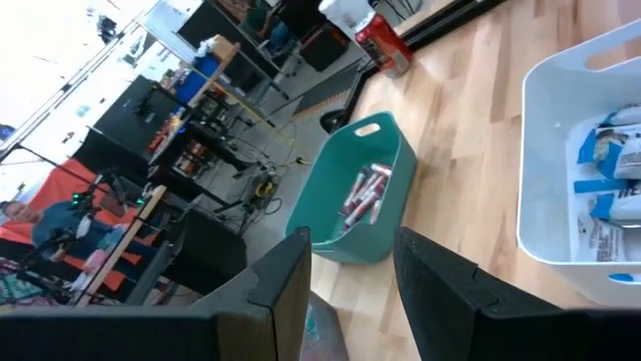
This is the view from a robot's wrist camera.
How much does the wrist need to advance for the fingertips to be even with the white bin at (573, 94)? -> 20.2 cm
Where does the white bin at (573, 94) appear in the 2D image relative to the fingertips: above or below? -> above
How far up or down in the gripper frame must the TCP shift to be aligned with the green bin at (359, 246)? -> down: 13.7 cm
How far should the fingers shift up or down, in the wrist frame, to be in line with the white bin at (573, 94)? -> up: 3.2 cm
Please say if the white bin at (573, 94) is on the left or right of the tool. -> right
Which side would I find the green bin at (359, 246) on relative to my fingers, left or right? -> right
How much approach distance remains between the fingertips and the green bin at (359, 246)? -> 22.6 cm
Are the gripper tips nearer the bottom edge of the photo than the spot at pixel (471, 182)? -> yes
